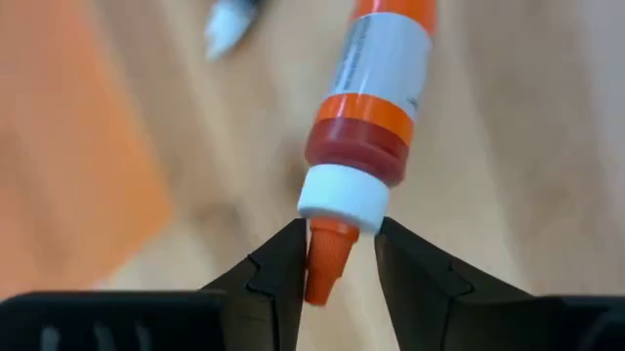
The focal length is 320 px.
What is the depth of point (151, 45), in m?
0.168
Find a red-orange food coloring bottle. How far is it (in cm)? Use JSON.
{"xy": [376, 89], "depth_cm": 9.6}
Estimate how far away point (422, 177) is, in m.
0.158
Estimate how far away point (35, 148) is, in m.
0.195
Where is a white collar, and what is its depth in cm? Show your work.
Pixel: (337, 204)
Endpoints: (304, 186), (386, 206)
Size in the image = √((386 − 304)² + (206 − 186)²) = 84 px
Real size ≈ 2.5 cm
Distance = focal length × real size / size in the image = 320 × 2.5 / 84 = 9.5 cm
